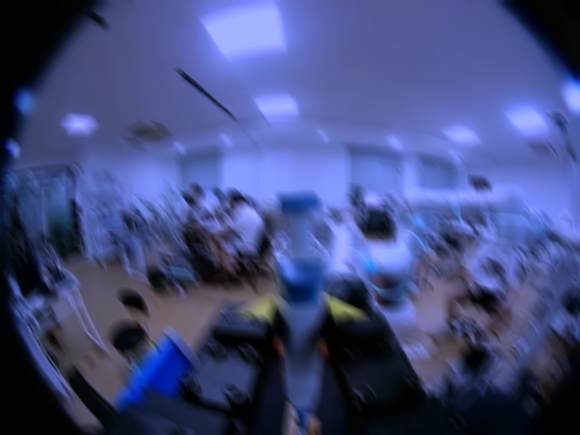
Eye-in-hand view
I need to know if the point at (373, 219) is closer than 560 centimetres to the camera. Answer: Yep.
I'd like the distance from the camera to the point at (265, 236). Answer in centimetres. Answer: Roughly 237 centimetres.
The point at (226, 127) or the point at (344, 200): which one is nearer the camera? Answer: The point at (226, 127).
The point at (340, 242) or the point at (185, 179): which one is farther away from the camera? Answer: The point at (185, 179).
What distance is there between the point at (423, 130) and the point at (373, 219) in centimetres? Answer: Roughly 228 centimetres.
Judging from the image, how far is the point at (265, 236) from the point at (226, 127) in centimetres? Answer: Roughly 263 centimetres.
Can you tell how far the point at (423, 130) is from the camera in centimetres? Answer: Roughly 303 centimetres.
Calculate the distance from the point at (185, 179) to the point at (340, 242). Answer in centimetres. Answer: Roughly 632 centimetres.
